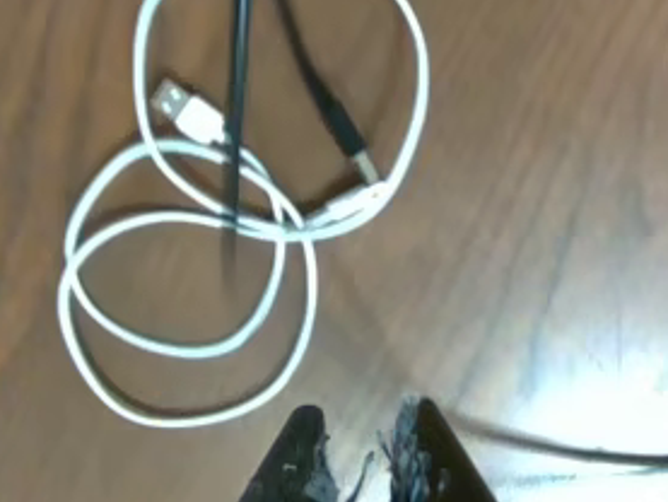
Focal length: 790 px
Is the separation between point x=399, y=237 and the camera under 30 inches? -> Yes
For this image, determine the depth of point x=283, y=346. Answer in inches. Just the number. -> 12.3
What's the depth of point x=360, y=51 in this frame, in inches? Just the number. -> 11.4
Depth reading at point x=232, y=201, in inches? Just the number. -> 11.8
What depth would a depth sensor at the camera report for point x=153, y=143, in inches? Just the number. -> 11.7
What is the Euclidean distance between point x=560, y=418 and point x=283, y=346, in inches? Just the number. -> 4.5
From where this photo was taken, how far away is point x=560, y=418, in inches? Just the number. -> 12.3
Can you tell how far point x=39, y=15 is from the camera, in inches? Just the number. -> 11.5
